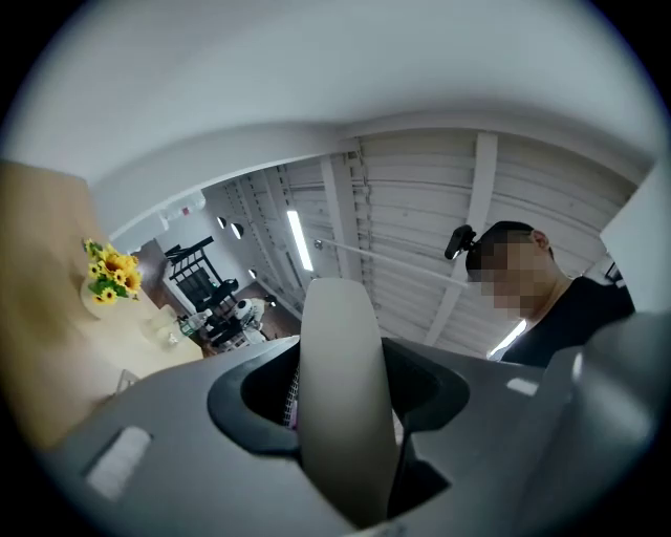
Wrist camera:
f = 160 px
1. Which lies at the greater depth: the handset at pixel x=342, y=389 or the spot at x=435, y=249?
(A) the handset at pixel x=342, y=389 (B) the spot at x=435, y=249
(B)
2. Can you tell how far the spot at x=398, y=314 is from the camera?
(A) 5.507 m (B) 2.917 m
(B)
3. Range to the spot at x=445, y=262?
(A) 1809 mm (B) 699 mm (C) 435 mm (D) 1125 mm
(A)
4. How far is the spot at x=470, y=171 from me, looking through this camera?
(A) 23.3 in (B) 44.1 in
(B)
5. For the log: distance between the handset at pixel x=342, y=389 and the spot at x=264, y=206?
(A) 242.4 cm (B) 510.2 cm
(B)
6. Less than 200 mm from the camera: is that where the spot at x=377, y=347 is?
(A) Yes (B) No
(A)
